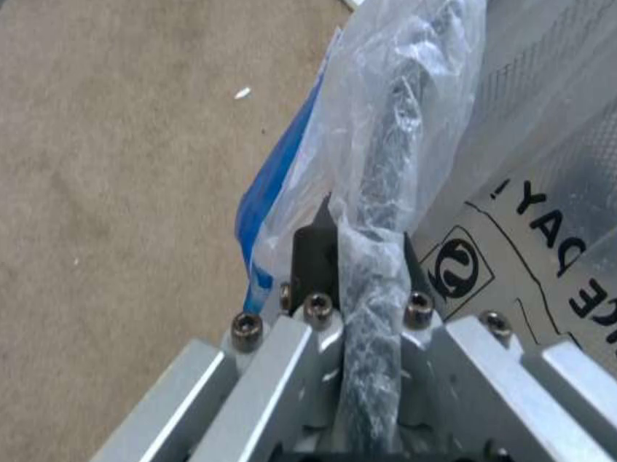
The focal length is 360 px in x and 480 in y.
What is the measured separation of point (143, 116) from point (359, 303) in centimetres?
50.5

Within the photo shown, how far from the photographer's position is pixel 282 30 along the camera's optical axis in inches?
23.44

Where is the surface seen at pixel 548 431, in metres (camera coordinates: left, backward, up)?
(-0.042, -0.061, -0.026)

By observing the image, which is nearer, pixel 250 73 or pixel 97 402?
pixel 97 402

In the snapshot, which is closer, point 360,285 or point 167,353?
point 360,285

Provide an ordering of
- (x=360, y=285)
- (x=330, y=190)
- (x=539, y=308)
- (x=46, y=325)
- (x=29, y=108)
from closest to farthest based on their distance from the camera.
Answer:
(x=360, y=285), (x=330, y=190), (x=539, y=308), (x=46, y=325), (x=29, y=108)

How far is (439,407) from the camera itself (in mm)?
91

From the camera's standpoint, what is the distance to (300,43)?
0.590 meters

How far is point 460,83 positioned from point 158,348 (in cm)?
39.0

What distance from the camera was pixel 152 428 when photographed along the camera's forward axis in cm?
6.8

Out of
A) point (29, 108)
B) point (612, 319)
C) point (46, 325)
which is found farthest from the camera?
point (29, 108)

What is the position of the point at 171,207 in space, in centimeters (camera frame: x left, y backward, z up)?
(17.9, -47.1, 2.3)

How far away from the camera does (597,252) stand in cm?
19.6

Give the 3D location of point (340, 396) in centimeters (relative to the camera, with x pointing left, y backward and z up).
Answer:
(-0.9, -10.0, -3.4)

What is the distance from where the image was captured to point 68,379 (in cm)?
38.8

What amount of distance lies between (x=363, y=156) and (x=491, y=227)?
0.544 ft

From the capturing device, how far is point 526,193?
0.721 feet

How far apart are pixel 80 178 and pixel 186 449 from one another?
0.493 metres

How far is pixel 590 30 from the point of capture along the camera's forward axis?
171mm

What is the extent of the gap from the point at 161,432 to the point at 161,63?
0.569m

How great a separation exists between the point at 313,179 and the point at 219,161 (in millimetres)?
377

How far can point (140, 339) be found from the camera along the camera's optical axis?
1.345 feet

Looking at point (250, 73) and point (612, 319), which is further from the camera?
point (250, 73)
